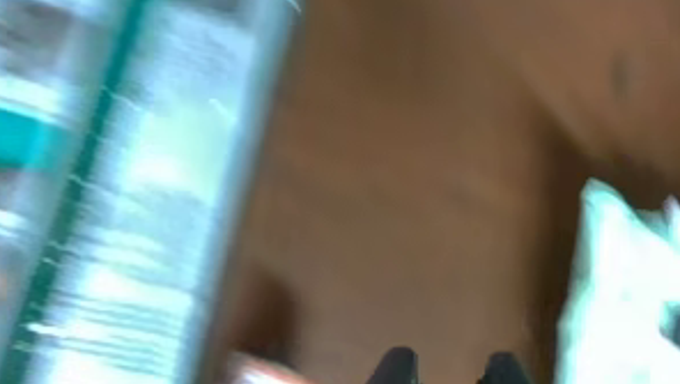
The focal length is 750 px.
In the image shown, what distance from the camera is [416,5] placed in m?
0.365

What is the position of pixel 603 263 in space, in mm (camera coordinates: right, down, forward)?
(98, 27, 269)

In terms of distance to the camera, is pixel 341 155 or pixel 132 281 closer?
pixel 132 281

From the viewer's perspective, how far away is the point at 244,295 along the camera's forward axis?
0.330 m

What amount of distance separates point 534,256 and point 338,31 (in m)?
0.143

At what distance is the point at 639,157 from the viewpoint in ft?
1.214

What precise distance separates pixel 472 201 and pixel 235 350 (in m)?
0.124

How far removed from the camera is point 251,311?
329mm

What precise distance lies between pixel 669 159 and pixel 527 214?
0.289 ft

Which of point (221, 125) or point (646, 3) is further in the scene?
point (646, 3)

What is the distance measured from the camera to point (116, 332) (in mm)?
309

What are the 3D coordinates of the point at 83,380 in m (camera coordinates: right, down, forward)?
(-0.094, 0.070, 0.305)

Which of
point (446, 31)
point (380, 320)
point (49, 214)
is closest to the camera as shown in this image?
point (49, 214)

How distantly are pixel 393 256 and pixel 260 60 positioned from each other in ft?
0.348

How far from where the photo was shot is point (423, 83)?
1.176 feet

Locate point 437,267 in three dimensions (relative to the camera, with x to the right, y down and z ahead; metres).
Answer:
(0.046, 0.034, 0.345)

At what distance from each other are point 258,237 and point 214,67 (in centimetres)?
7.6

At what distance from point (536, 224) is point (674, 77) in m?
0.119

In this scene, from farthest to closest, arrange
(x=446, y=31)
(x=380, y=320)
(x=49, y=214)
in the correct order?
1. (x=446, y=31)
2. (x=380, y=320)
3. (x=49, y=214)

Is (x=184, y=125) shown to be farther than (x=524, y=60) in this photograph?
No

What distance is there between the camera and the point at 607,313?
10.63 inches

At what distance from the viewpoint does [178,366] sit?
313 millimetres

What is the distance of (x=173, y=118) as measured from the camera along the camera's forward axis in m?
0.327
